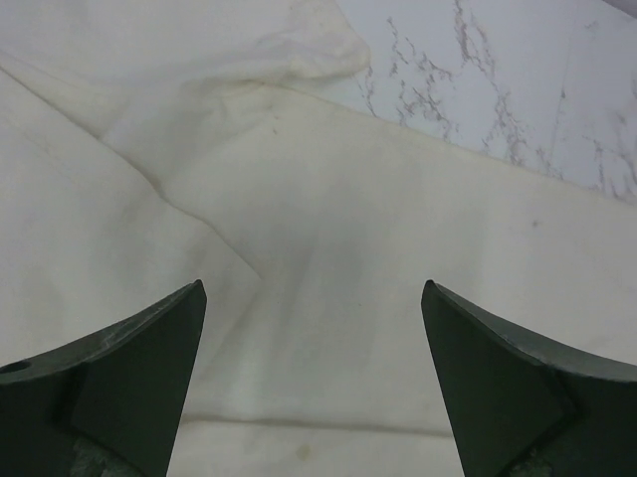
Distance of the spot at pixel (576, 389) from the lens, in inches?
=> Close to 2.4 in.
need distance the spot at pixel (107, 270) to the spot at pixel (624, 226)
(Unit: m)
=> Somewhere around 0.314 m.
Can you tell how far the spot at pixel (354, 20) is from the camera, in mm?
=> Depth: 235 mm.
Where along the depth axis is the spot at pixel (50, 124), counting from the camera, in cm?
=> Roughly 18.7 cm.
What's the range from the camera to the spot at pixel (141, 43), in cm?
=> Somewhere near 20.3 cm.
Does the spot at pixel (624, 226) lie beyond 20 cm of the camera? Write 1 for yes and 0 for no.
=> 1
